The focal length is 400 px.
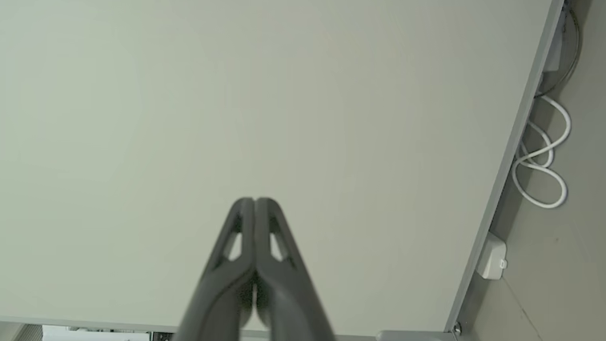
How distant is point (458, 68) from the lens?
2.368ft

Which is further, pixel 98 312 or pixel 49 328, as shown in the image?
pixel 49 328

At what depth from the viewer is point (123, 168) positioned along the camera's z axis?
2.504ft

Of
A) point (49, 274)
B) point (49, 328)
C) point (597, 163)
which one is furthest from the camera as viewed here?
point (49, 328)

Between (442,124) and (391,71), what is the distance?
14.4 cm

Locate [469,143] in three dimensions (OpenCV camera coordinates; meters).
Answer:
(0.314, -0.050, 0.789)

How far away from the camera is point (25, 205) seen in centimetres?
78.3

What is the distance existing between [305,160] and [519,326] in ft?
1.885

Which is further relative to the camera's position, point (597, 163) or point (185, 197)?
point (185, 197)

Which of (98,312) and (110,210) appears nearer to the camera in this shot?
(110,210)

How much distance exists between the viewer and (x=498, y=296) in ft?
3.069

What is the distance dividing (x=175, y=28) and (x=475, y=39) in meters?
0.506

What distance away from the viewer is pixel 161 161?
2.497ft

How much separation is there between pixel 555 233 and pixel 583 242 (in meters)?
0.071

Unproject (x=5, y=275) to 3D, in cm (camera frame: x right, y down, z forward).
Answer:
(-72.7, 25.7, 86.4)

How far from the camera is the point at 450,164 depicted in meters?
0.806

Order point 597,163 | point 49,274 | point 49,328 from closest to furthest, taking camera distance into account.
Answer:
point 597,163
point 49,274
point 49,328

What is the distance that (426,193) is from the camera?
32.86 inches

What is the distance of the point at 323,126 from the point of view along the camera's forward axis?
75.3cm

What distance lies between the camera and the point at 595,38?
696 mm

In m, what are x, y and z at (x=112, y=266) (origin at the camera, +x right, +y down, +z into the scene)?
(-0.451, 0.228, 0.875)

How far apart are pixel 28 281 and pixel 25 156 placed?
35.6cm

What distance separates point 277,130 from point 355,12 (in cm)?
24.2
